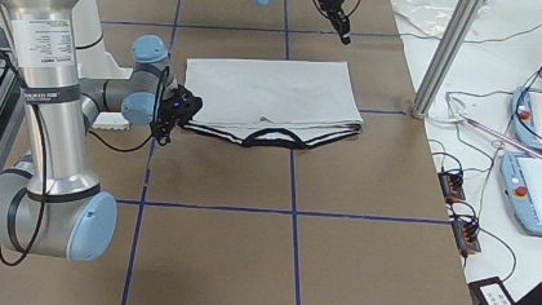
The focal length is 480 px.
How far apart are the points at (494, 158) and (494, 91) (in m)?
0.344
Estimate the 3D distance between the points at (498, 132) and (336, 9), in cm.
66.7
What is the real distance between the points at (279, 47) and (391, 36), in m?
0.407
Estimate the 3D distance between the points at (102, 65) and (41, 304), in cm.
68.7
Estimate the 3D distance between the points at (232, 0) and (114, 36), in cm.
48.7
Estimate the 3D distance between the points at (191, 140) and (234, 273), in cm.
45.4
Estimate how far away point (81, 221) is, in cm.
74.3
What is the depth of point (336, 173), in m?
1.317
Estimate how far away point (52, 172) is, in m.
0.733
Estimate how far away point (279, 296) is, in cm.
110.2
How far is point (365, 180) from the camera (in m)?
1.304
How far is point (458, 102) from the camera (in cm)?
163.1
